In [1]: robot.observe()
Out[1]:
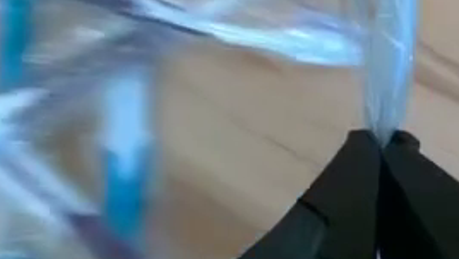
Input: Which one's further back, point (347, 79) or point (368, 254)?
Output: point (347, 79)
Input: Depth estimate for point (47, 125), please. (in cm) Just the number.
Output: 20.8
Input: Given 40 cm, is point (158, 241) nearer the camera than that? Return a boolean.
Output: true
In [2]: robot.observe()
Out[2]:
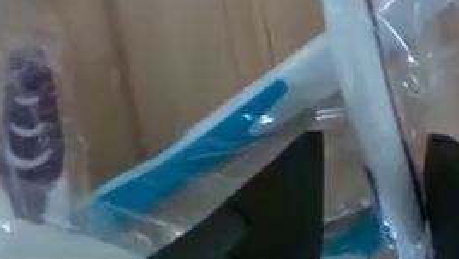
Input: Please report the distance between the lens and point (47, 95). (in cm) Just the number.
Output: 11.4
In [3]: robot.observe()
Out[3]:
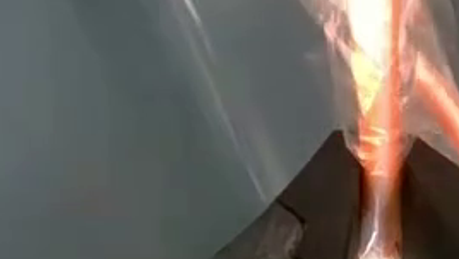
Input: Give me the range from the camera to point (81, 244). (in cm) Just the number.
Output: 12.3
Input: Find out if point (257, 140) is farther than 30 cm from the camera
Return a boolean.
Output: false
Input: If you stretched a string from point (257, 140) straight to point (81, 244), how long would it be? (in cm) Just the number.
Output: 5.4
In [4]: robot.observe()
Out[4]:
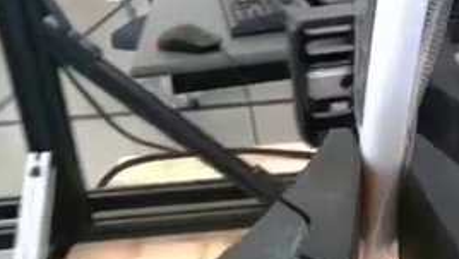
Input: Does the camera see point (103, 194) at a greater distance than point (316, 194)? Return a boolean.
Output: true
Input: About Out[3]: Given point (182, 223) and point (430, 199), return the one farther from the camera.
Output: point (182, 223)
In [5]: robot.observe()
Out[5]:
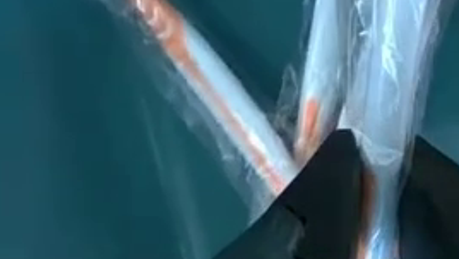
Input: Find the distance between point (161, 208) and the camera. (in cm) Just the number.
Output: 19.3
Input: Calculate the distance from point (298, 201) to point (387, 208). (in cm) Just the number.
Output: 2.5
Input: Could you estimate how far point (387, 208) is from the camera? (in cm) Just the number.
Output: 9.3
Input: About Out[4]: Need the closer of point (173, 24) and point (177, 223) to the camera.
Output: point (177, 223)
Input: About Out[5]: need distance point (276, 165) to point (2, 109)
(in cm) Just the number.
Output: 7.2
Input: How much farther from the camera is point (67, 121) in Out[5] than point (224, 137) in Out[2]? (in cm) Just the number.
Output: 6.2
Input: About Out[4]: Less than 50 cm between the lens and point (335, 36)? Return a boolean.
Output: true
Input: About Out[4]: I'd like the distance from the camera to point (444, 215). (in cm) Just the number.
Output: 6.9
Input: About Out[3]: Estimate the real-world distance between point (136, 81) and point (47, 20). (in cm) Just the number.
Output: 2.6
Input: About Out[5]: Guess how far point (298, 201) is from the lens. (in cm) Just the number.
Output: 7.6
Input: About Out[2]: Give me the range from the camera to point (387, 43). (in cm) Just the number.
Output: 10.3
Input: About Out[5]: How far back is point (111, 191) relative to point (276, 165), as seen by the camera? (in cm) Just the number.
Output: 2.8
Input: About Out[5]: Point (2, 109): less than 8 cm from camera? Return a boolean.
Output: false
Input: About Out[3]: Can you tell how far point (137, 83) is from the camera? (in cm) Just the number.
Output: 14.2
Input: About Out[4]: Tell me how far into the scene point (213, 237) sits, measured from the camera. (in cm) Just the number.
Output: 59.9
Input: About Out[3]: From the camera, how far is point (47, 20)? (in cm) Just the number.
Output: 12.6
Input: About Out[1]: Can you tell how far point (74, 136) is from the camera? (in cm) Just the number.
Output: 20.7
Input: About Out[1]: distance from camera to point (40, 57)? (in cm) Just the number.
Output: 20.4
